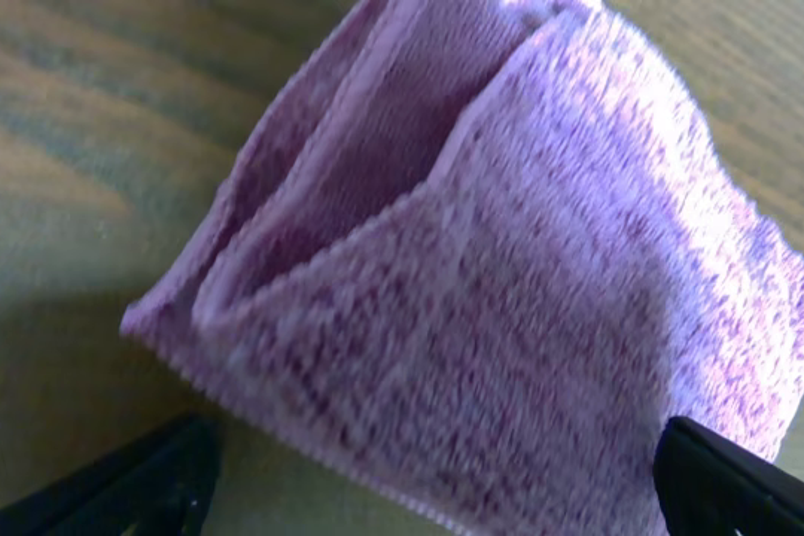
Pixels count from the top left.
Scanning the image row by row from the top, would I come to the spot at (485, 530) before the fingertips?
no

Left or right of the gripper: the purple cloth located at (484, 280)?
right

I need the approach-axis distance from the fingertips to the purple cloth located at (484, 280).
5 millimeters

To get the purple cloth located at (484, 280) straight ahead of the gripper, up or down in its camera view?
up

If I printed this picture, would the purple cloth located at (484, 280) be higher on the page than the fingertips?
yes

